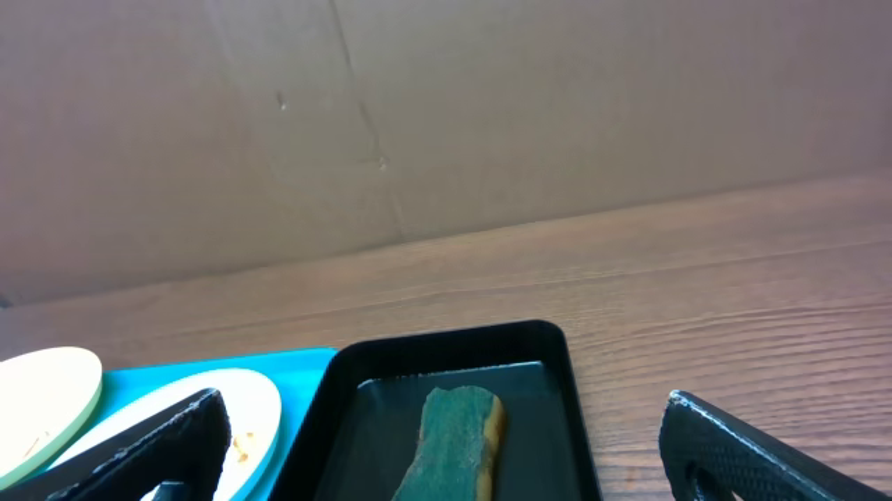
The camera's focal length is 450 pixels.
- can u tell if the black tray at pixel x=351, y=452 is left or right of gripper
= left
- Estimate depth: the black tray. In cm, please. Just the number.
= 32.1
- how about the black tray, up or down from the gripper's centerline in the gripper cam?
= down
